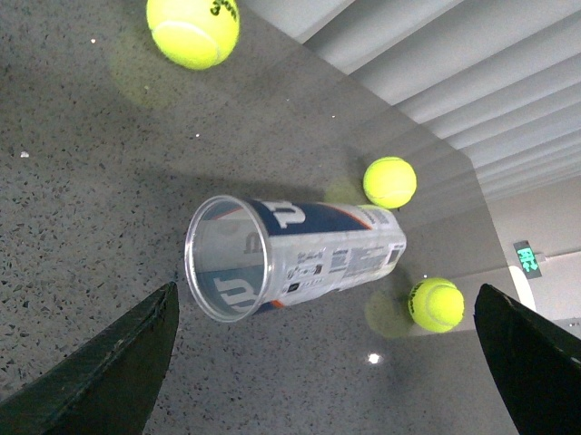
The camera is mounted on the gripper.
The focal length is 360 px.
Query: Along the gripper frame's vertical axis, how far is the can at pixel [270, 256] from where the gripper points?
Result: Down 4.5cm
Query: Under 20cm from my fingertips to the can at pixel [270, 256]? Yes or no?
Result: Yes
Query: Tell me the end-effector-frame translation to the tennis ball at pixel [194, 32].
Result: Left 7.7cm / up 5.9cm / forward 21.5cm
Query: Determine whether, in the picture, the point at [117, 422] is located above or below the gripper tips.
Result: Below
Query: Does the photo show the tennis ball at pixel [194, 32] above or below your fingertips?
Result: Above
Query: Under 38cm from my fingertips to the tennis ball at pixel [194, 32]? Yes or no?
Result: Yes
